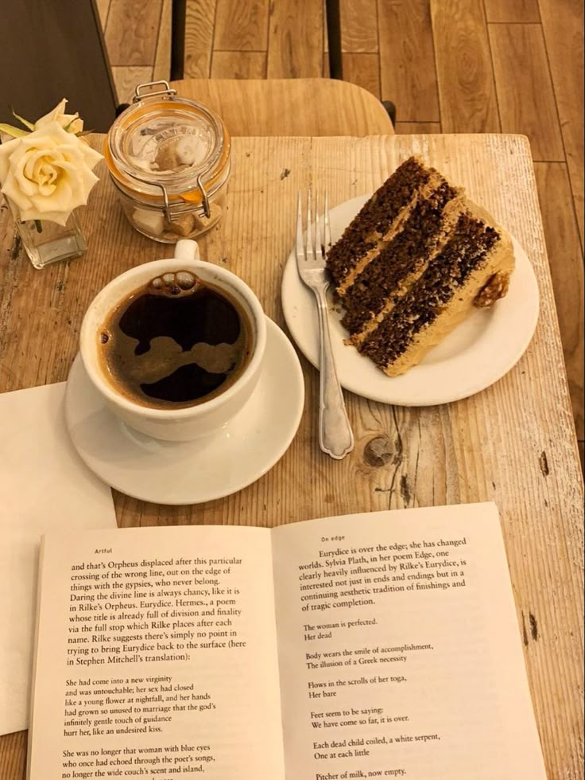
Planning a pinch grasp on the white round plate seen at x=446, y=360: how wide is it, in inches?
Best guess: 6.1 inches.
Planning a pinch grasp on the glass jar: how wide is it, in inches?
Best guess: 4.2 inches.
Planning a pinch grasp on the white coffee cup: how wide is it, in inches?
Best guess: 4.3 inches.
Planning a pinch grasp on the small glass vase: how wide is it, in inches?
Best guess: 1.9 inches.
